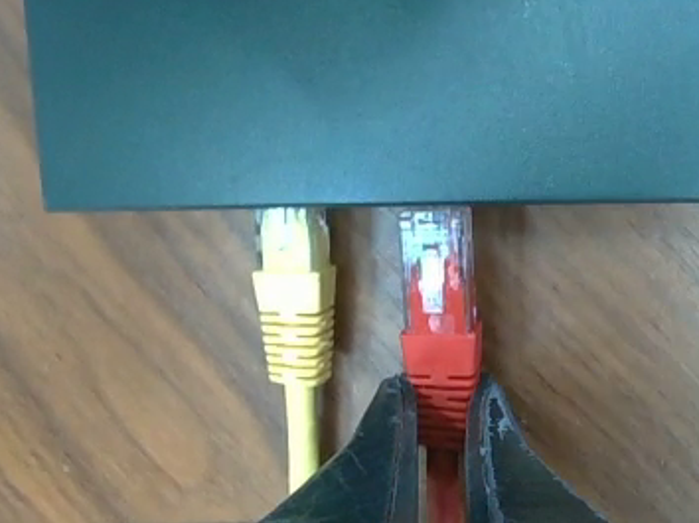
The yellow plug @ column 295, row 300 and pixel column 54, row 466 are 0.083 metres apart.
Seen from the camera, pixel column 54, row 466 lies further off than pixel column 374, row 275 by about 0.032 metres.
Measured from the camera, pixel column 38, row 12 is 0.143 metres away.
The distance between the lens and the red plug @ column 437, row 336 is 0.130 metres.
From the lens, the yellow plug @ column 295, row 300 is about 0.143 metres away.
